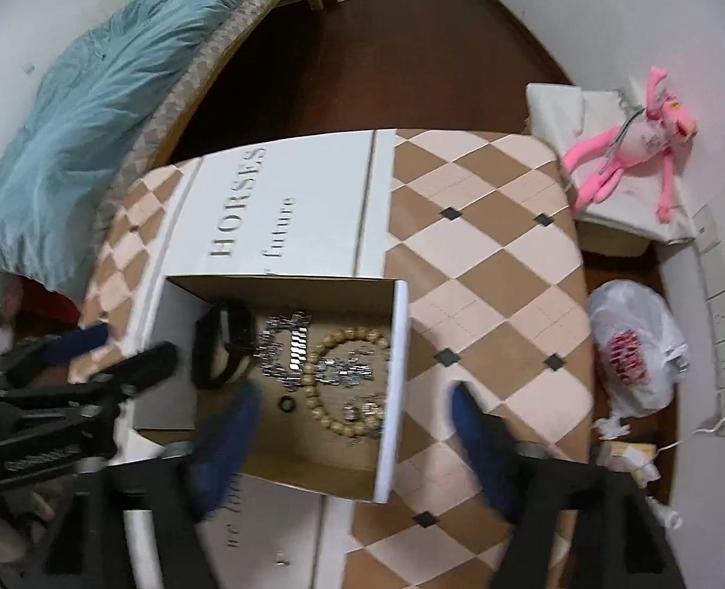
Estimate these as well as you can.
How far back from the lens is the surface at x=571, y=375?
Its depth is about 7.6 in.
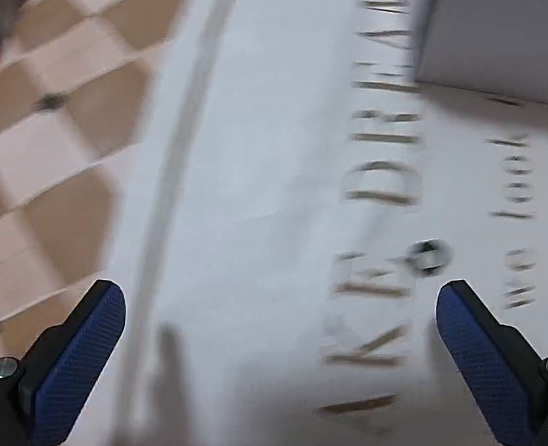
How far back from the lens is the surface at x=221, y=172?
Its depth is about 6.4 in.
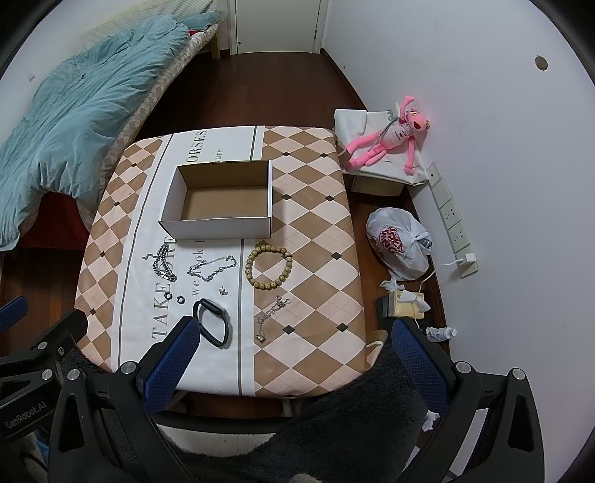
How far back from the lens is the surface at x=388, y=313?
Its depth is about 30.1 in.
